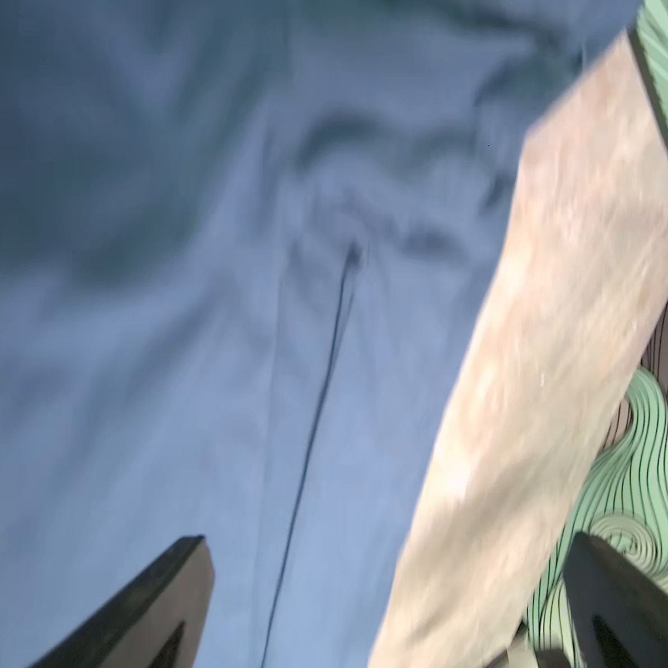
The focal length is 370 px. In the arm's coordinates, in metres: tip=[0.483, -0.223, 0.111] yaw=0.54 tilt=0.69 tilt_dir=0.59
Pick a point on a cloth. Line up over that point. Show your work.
Cloth: at (239, 175)
Going straight down, the gripper lands at: (244, 383)
Error right in the picture ≈ 0.011 m
Error up in the picture ≈ 0.079 m
Picture right, in the arm's axes = (cos(yaw), sin(yaw)) = (cos(0.54), sin(0.54)) = (0.858, 0.514)
Picture up, in the arm's axes = (-sin(yaw), cos(yaw)) = (-0.514, 0.858)
Move = error right × picture right + error up × picture up = 0.011 × (0.858, 0.514) + 0.079 × (-0.514, 0.858) = (-0.031, 0.073) m
New position = tip + move = (0.483, -0.223) + (-0.031, 0.073) = (0.452, -0.150) m
Length of the move = √((-0.031)² + 0.073²) = 0.079 m
Lined up before the move (within 0.02 m)? 0.079 ≥ 0.02, so no
